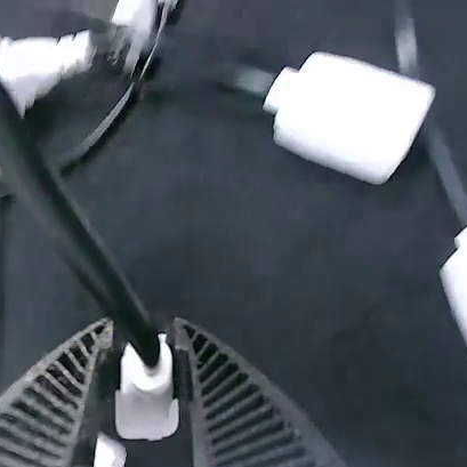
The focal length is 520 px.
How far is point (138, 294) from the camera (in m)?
0.214
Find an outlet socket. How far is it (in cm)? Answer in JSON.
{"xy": [346, 114], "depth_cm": 19.4}
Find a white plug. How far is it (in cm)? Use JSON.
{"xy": [147, 409], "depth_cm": 11.8}
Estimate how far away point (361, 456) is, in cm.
18.1
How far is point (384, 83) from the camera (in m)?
0.195
